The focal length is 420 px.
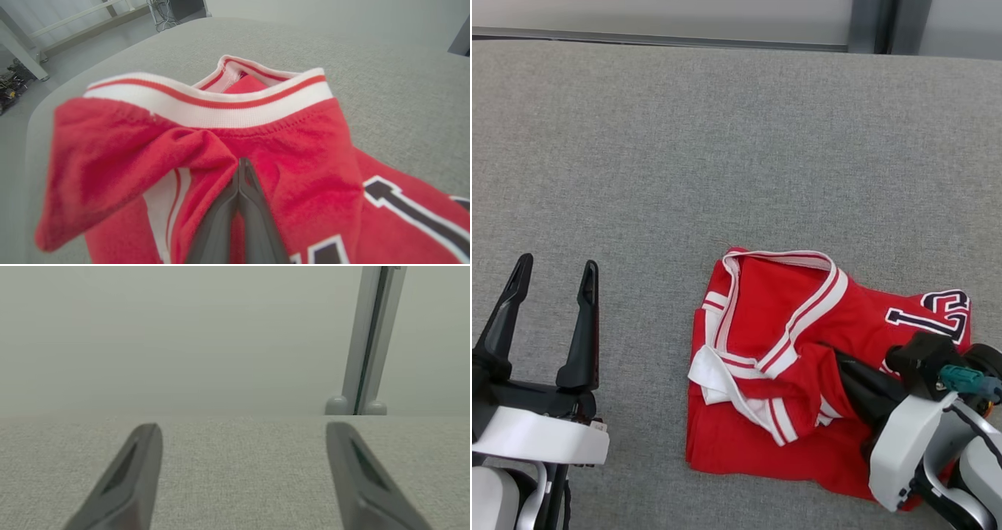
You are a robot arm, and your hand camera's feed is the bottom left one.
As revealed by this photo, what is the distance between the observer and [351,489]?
0.273ft

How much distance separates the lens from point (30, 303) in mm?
680

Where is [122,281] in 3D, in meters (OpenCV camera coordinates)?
(-0.176, -0.182, 0.664)

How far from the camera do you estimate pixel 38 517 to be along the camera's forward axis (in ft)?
0.917

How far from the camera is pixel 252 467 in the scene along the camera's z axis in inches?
13.17

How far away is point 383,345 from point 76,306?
51.2 cm

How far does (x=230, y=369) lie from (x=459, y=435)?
416 mm

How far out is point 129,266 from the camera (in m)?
0.653

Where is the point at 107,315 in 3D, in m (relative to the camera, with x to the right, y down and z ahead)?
(-0.206, -0.134, 0.689)

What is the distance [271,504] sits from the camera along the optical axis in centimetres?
28.8

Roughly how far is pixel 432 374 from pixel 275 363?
0.277 metres

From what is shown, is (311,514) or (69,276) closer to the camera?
(311,514)

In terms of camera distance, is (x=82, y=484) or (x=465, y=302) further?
(x=465, y=302)

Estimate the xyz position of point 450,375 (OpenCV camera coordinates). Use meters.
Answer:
(0.382, -0.039, 0.717)

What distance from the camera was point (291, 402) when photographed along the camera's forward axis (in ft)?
2.498

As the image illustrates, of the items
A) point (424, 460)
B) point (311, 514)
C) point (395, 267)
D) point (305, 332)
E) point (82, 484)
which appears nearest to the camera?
point (311, 514)

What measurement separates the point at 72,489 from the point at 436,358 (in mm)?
628

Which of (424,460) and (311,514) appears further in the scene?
(424,460)

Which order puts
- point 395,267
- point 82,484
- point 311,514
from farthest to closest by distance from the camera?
1. point 395,267
2. point 82,484
3. point 311,514

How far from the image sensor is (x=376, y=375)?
2.379 ft

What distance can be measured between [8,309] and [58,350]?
97 mm

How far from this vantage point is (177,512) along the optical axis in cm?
28.2

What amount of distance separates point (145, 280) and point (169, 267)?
4.5cm
